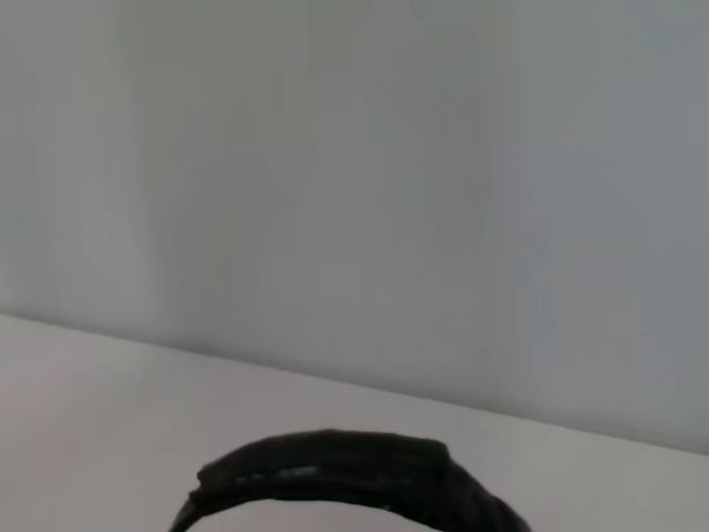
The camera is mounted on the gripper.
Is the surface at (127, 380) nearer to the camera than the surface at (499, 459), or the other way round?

surface at (499, 459)

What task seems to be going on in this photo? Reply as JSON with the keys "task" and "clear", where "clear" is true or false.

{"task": null, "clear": false}

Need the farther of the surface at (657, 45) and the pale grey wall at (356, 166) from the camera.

pale grey wall at (356, 166)

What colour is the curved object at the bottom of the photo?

The curved object is black.

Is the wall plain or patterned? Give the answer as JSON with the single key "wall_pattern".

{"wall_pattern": "plain"}

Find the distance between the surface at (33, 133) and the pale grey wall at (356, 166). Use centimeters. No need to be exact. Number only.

28

